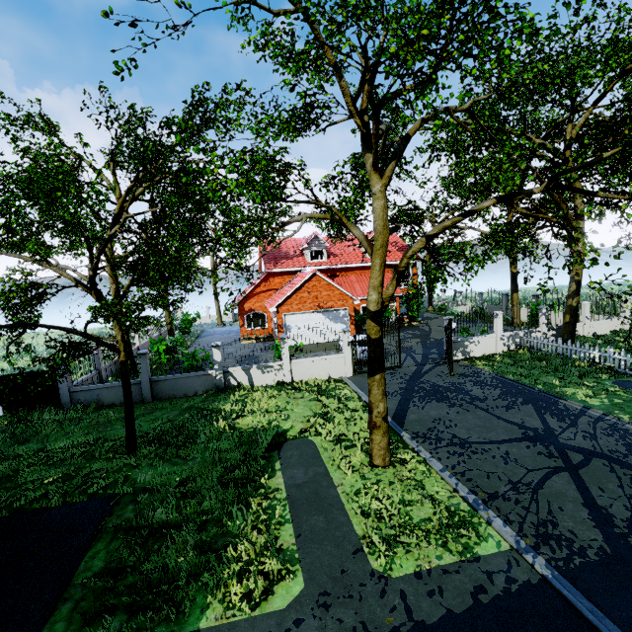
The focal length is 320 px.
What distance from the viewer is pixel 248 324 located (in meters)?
29.0

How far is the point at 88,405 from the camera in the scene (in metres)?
14.1

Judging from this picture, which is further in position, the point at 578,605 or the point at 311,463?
the point at 311,463

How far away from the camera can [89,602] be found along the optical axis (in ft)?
17.4

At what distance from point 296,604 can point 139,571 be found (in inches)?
119

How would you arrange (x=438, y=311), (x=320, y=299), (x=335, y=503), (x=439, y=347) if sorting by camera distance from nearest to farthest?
1. (x=335, y=503)
2. (x=439, y=347)
3. (x=320, y=299)
4. (x=438, y=311)

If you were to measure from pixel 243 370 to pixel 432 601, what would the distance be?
1214 cm

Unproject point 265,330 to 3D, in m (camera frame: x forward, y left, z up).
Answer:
(29.34, 4.72, -1.33)

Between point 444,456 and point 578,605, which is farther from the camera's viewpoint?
point 444,456

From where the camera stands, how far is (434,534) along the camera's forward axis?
6387 mm

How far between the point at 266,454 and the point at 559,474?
7.75m

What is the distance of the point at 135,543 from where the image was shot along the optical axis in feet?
21.3

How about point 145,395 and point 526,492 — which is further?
point 145,395

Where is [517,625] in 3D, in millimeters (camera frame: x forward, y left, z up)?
(4684, -2993, -4588)

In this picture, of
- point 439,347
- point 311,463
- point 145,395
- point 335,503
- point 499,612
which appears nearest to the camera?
point 499,612

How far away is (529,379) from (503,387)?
5.86 ft

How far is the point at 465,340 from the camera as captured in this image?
18500mm

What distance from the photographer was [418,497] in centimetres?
742

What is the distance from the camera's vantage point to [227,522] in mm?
6793

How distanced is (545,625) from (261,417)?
8.92 m

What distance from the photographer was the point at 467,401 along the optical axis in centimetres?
1270

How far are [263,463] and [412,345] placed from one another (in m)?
16.4

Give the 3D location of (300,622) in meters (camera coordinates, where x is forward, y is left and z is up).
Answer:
(4.87, 0.24, -4.72)
